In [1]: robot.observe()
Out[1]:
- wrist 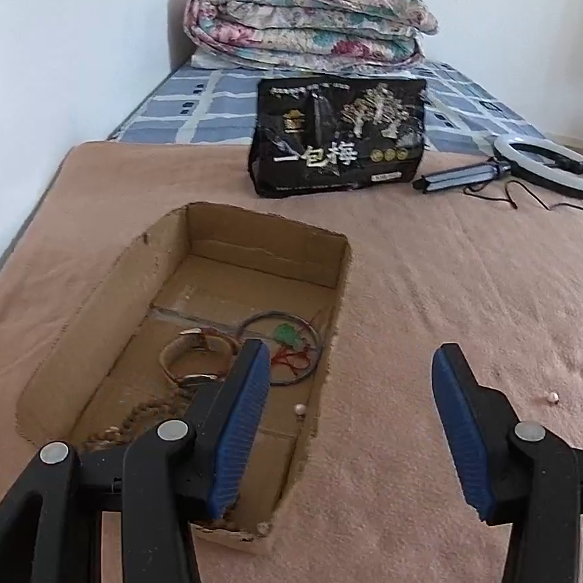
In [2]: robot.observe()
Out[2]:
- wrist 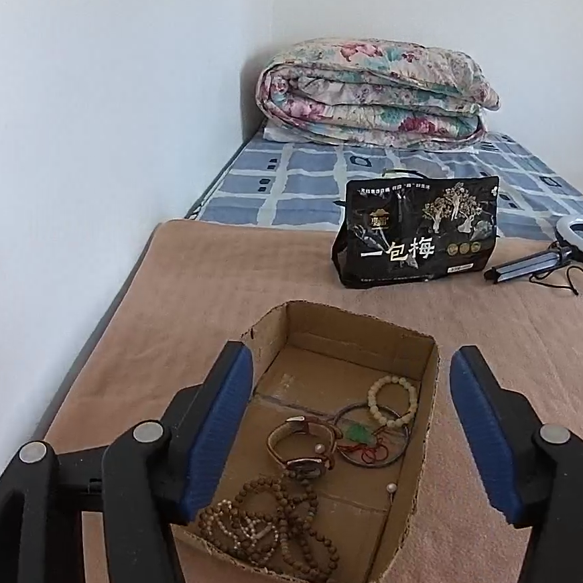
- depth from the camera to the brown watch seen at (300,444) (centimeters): 33.5
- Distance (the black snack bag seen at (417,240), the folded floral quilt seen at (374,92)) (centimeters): 76.5
